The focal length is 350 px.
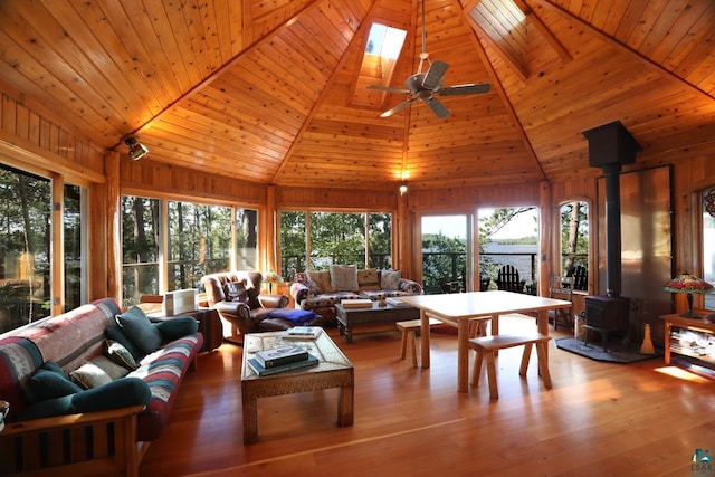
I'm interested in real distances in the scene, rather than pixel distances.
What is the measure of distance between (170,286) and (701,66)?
6456 mm

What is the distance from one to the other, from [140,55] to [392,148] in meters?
4.07

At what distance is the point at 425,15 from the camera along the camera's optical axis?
13.4 feet

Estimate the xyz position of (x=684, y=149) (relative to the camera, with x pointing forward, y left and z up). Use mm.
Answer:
(4109, -3887, 1063)

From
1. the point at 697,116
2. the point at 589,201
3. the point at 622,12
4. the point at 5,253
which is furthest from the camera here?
the point at 589,201

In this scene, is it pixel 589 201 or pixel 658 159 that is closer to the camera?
pixel 658 159

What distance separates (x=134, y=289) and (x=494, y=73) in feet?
17.9

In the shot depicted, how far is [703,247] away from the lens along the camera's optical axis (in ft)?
13.1

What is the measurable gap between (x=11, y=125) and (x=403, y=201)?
555cm

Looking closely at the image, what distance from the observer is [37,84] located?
99.5 inches

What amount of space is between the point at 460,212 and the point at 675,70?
3.65 meters

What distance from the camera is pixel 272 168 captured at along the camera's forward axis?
601cm

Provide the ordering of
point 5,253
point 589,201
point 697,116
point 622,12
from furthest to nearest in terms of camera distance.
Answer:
point 589,201, point 697,116, point 622,12, point 5,253

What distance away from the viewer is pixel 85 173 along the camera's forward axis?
11.4 feet

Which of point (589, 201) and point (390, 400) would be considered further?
point (589, 201)

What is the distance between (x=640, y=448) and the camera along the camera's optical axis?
7.34 ft

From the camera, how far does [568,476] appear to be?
198cm

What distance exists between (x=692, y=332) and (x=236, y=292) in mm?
5452

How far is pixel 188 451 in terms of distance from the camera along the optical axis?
224cm

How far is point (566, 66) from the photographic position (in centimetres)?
401

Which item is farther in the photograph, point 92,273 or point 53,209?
point 92,273

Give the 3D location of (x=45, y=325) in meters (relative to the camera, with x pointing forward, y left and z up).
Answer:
(2.28, 2.06, -0.58)

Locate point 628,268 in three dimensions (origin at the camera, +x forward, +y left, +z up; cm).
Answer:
(461, -362, -40)
